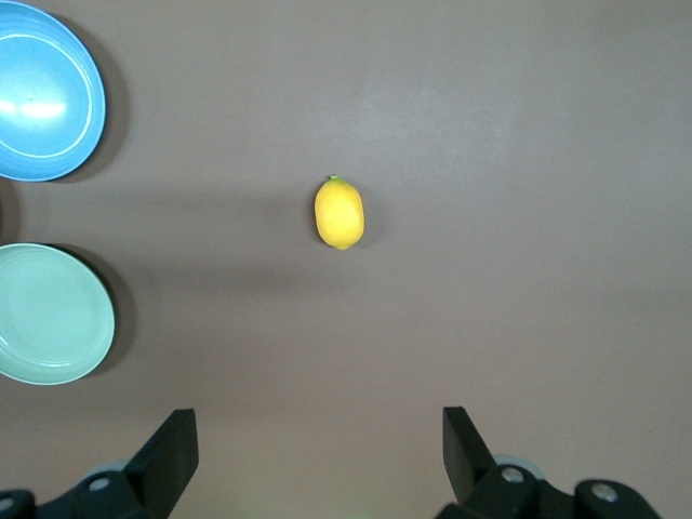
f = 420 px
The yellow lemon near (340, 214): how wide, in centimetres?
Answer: approx. 6.0 centimetres
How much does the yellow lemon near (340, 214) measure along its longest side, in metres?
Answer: approx. 0.086 metres
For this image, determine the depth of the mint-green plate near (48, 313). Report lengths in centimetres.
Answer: approx. 56.5 centimetres
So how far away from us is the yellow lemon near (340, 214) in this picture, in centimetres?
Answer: approx. 49.7 centimetres
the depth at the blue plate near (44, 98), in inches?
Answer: approx. 19.8 inches
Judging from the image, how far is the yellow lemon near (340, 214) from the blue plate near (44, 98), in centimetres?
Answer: approx. 38.6 centimetres
